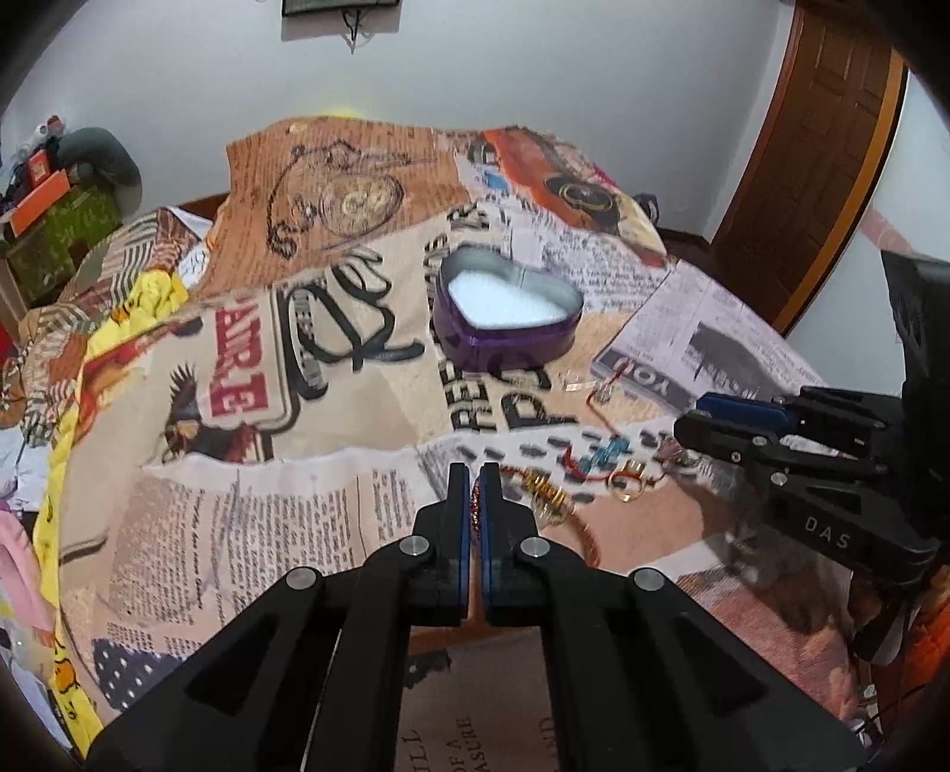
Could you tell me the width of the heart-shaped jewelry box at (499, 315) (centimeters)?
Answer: 9.3 centimeters wide.
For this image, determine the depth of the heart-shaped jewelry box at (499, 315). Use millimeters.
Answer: The depth is 230 millimeters.
